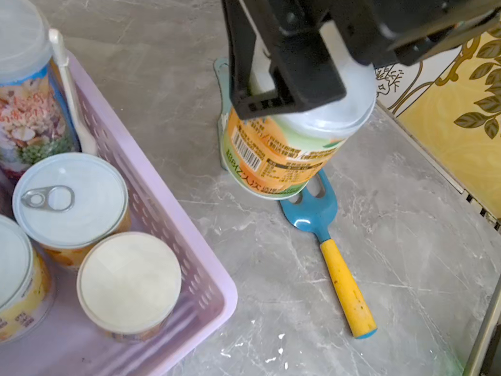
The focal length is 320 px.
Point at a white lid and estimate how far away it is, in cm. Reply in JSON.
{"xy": [79, 218], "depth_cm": 23.8}
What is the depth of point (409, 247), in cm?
41.4
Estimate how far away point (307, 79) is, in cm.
10.9
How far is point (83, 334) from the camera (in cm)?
26.3
